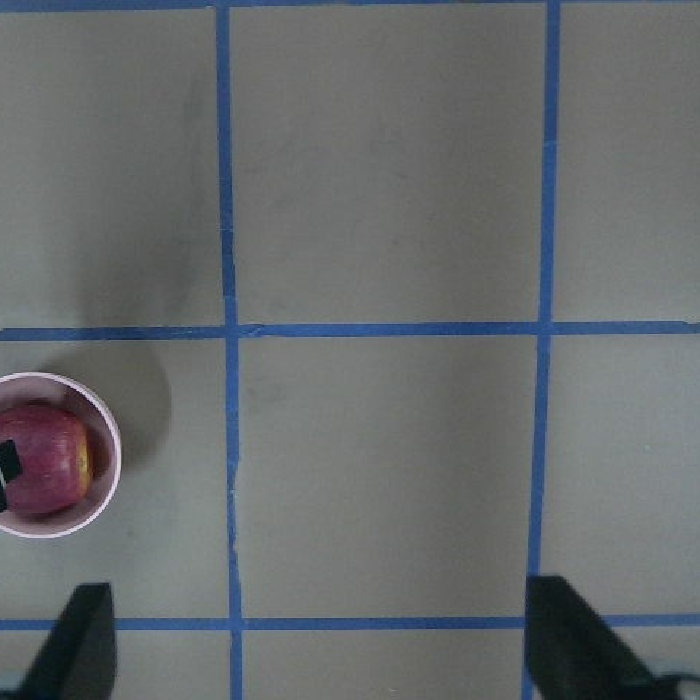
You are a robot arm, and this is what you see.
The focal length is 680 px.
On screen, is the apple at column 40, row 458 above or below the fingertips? above
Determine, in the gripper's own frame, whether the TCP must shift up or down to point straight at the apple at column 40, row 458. down
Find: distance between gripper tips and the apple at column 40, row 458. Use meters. 0.347 meters
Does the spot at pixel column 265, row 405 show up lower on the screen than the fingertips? no
